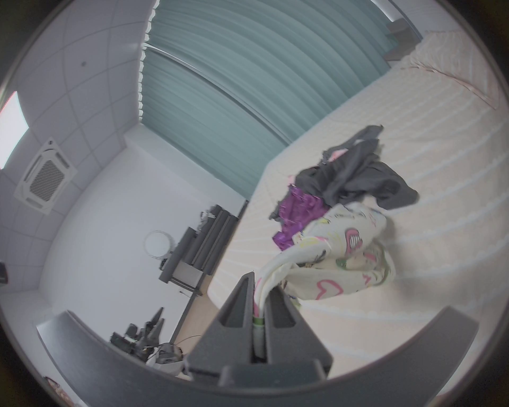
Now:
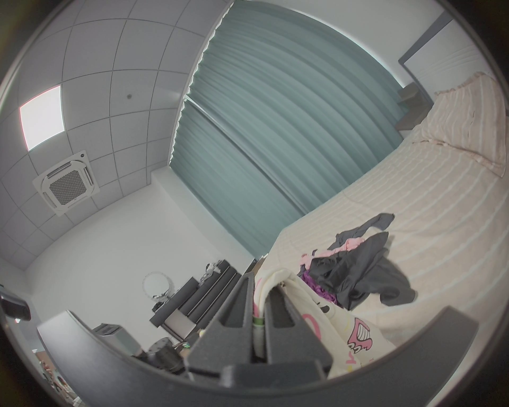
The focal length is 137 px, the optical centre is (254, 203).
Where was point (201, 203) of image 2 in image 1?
[182, 153]
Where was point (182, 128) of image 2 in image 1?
[147, 78]
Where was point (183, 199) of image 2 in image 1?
[163, 153]
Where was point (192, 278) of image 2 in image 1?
[189, 228]
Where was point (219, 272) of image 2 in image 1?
[213, 217]
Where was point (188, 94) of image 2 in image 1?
[146, 41]
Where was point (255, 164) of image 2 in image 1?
[232, 98]
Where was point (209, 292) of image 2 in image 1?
[208, 238]
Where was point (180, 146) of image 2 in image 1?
[149, 98]
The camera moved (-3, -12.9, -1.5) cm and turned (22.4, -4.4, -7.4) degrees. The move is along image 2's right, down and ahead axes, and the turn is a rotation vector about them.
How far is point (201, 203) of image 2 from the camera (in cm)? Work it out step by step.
In image 1: (182, 153)
Lens distortion: too large to triangulate
Estimated depth: about 277.6 cm
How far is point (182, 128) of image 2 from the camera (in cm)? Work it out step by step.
In image 1: (147, 78)
Lens distortion: too large to triangulate
Estimated depth: about 209.3 cm
